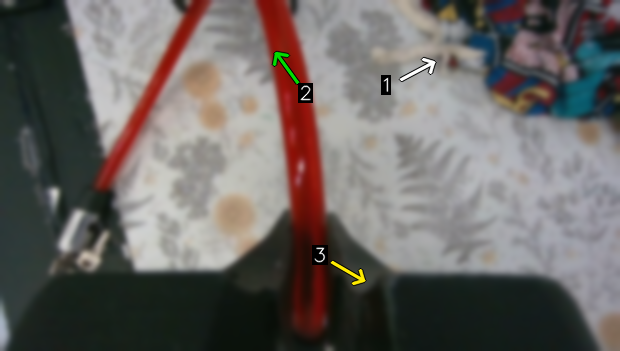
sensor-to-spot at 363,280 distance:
3 inches
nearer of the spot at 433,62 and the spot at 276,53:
The spot at 276,53
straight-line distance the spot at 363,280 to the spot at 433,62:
14 inches
